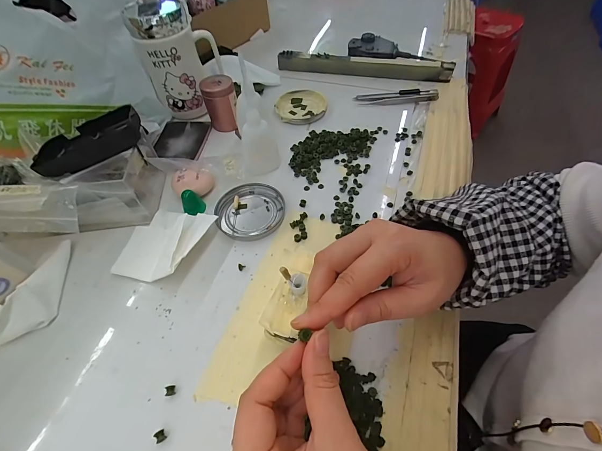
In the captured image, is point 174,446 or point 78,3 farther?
point 78,3

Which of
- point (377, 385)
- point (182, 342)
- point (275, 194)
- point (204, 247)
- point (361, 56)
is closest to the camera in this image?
point (377, 385)

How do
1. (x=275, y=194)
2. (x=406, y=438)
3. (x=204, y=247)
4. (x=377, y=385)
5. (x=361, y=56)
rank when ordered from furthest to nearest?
(x=361, y=56) > (x=275, y=194) > (x=204, y=247) > (x=377, y=385) > (x=406, y=438)

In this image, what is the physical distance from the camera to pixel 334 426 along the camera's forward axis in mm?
152

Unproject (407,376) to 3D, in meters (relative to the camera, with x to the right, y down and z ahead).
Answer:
(0.087, 0.124, 0.243)

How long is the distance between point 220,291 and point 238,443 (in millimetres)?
166

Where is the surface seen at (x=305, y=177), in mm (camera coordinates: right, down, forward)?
(7, -61, 383)

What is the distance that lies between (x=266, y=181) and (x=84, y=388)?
0.263 m

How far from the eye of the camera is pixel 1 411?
0.250 meters

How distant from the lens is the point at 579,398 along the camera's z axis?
184 mm

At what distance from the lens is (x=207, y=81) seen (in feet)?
1.372

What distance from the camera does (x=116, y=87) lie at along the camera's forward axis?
17.70 inches

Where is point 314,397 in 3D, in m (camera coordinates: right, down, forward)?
(0.007, 0.092, 0.160)

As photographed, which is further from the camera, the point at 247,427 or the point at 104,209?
the point at 104,209

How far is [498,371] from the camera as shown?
0.339 meters

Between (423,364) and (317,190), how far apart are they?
0.219 meters

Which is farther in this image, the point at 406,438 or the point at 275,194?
the point at 275,194

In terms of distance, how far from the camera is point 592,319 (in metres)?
0.203

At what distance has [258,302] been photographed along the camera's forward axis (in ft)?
0.952

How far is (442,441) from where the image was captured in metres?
0.216

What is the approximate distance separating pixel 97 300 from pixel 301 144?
29.7cm

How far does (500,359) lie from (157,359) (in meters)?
0.376

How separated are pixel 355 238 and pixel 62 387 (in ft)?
0.888
